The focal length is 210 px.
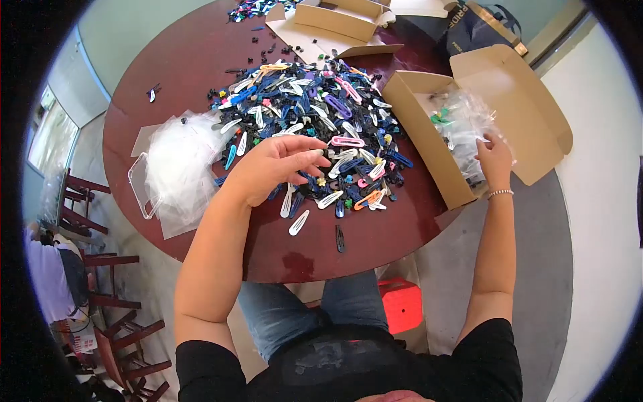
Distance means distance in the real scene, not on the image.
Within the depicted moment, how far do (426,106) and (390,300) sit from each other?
830 mm

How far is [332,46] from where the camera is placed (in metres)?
0.481

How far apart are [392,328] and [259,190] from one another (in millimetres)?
1106

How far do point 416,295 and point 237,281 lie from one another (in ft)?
3.032

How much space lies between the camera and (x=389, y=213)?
0.378m

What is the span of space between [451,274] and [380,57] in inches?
41.93

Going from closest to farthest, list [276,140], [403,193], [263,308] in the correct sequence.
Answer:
[276,140] < [403,193] < [263,308]

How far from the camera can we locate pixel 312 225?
0.331 meters

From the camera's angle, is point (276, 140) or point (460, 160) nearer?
point (276, 140)

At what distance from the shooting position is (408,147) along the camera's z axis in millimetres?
429

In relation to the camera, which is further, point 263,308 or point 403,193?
point 263,308

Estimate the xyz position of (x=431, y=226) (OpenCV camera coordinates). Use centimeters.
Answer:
(19.7, 5.4, 40.7)

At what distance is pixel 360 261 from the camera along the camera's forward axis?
13.07 inches

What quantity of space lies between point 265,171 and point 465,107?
53.2cm

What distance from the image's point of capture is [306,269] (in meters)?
0.315

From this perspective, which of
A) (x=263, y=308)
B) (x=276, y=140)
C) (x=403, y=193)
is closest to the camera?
(x=276, y=140)

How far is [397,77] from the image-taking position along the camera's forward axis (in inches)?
14.94

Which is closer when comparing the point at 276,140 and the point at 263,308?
the point at 276,140

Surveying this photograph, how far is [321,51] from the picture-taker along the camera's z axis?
467 millimetres

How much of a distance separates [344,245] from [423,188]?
0.221 meters

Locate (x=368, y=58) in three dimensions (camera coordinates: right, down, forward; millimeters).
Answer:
(100, -491, 577)

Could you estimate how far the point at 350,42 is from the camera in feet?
1.651

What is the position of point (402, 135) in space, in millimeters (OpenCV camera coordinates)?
(140, -146, 428)
